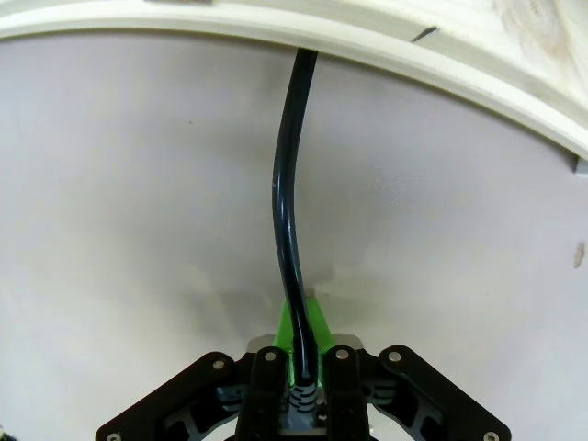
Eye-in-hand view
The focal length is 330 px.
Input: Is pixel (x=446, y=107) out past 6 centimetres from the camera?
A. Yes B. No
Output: A.
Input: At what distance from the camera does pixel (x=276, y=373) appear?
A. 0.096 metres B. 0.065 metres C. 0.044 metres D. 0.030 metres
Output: A.
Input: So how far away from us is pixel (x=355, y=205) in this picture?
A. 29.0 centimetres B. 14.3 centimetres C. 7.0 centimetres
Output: B.
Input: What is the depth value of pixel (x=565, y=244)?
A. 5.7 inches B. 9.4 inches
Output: A.
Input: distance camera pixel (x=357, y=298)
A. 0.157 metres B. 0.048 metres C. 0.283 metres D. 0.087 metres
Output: A.
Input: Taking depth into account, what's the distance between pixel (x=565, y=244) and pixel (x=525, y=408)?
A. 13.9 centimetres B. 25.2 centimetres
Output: A.
